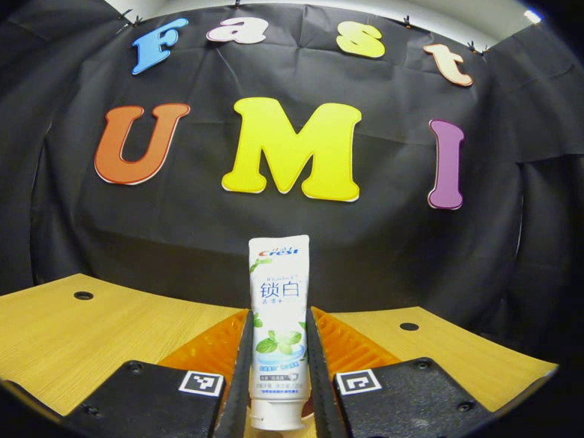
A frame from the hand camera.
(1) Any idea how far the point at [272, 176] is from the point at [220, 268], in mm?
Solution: Best guess: 282 millimetres.
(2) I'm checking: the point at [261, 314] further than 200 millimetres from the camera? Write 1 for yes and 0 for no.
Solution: 0
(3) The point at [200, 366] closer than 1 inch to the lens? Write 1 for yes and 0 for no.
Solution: 0
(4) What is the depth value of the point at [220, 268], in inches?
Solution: Roughly 21.6 inches.
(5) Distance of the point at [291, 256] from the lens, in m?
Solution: Maybe 0.138 metres.
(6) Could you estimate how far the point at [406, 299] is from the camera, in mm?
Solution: Depth: 608 millimetres.
